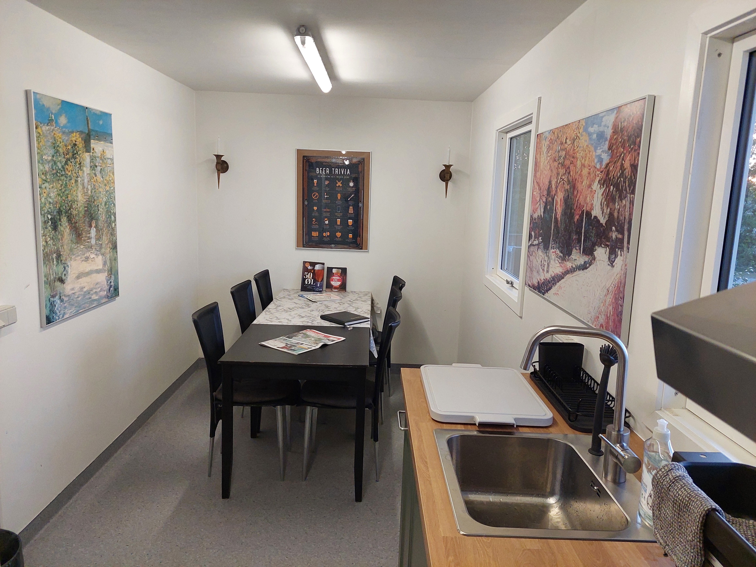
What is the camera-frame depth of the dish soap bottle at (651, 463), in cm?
112.3
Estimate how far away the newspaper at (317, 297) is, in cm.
419.9
